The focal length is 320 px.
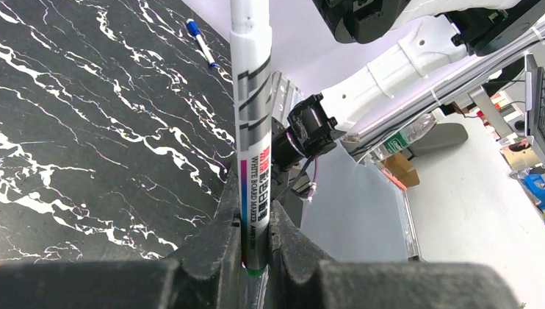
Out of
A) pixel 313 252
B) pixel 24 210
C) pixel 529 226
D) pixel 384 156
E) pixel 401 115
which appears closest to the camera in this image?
pixel 313 252

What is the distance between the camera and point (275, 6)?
0.695m

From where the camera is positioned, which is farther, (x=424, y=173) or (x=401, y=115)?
(x=424, y=173)

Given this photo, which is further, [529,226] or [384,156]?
[529,226]

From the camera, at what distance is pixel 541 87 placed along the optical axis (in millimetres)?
669

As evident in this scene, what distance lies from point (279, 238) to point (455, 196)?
285.8 cm

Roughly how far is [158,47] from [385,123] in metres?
0.577

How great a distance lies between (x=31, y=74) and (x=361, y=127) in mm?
734

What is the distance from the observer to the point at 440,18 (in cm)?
40.5

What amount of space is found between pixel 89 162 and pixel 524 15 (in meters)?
0.495

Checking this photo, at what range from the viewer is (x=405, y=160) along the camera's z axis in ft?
9.284

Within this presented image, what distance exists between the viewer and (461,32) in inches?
15.56

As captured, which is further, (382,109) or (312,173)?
(382,109)

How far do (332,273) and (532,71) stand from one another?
2.724 feet

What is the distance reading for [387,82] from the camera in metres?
0.447

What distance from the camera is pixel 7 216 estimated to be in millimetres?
263

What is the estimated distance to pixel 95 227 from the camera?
0.311 metres

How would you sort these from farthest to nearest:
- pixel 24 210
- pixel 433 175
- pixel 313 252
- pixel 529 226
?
1. pixel 433 175
2. pixel 529 226
3. pixel 24 210
4. pixel 313 252

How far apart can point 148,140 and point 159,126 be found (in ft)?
0.105

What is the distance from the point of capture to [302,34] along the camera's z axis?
0.729 metres

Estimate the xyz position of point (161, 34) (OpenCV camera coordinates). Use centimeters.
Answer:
(-19.4, -21.0, 55.2)

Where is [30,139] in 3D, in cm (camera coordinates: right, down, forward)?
(-24.5, -1.5, 30.9)

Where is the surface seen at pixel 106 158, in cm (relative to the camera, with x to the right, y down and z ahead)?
(-19.1, 0.5, 35.8)
